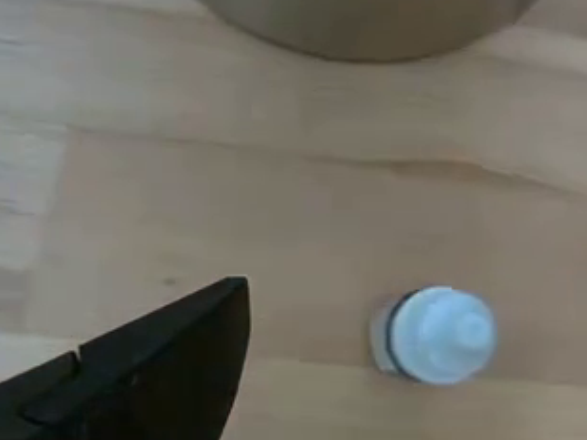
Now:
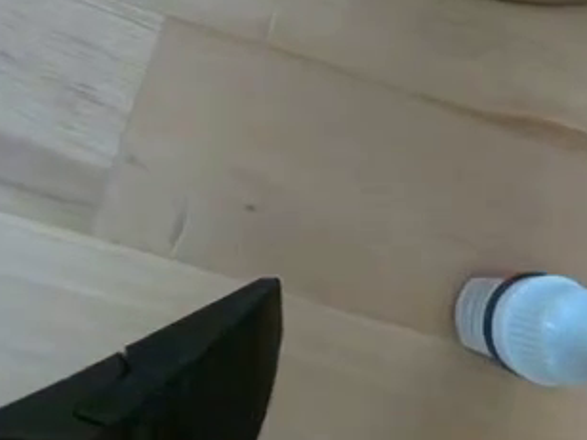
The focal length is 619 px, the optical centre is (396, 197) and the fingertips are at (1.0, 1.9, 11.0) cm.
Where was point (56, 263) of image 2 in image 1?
out of view
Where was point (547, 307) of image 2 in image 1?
[423, 313]
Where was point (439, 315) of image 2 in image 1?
[359, 347]
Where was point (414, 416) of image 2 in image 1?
out of view
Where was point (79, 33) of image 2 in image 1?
out of view
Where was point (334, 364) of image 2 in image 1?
[270, 409]
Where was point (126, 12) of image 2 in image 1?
[33, 129]
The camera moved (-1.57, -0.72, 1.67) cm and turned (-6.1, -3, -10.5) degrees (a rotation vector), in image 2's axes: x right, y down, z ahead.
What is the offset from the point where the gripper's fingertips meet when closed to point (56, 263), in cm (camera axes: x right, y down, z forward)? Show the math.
In image 1: out of view, so can't triangulate
Depth by eye ≈ 12.2 cm
Right of the camera = (x - centre x) · depth / focal length = (56 - 396) · 12.2 / 619 = -6.7 cm
Down from the camera = (y - centre y) · depth / focal length = (263 - 197) · 12.2 / 619 = 1.3 cm
From the fingertips = (right, down, depth) - fingertips = (-6.7, 1.3, 12.2) - (1.0, 1.9, 11.0) = (-7.7, -0.6, 1.2) cm
Between the fingers? no
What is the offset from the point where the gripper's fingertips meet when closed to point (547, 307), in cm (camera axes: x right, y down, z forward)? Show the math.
In image 1: (423, 313)
Lens distortion: small
Corrected for the turn = (423, 313) rotated by (6.1, 3, 10.5) degrees = (439, 252)
Parallax in x = 439 - 547 = -108 px
Pixels from centre = 439 - 396 = 43 px
Depth = (focal length · move right - pixels from centre · move ahead) / parallax = (619 · (-1.57) - 43 · 1.67) / (-108) = (-971.83 - 71.81) / (-108) = -1043.64 / (-108) = 9.7 cm
Right of the camera = (x - centre x) · depth / focal length = (547 - 396) · 9.7 / 619 = 2.4 cm
Down from the camera = (y - centre y) · depth / focal length = (307 - 197) · 9.7 / 619 = 1.7 cm
From the fingertips = (right, down, depth) - fingertips = (2.4, 1.7, 9.7) - (1.0, 1.9, 11.0) = (1.4, -0.2, -1.3) cm
Between the fingers? yes
